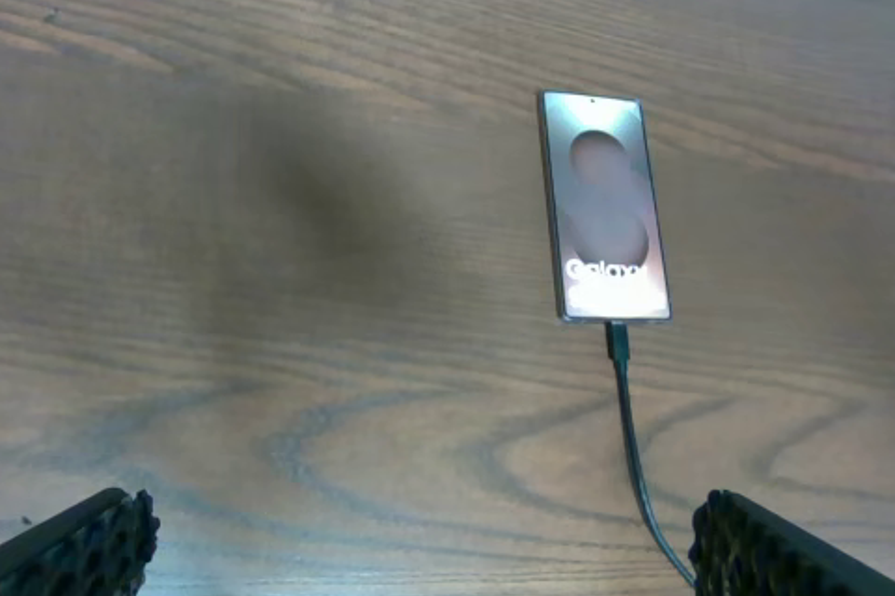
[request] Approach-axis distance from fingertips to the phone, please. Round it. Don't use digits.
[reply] thirty-two centimetres
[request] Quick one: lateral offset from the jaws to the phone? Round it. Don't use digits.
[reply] twelve centimetres to the right
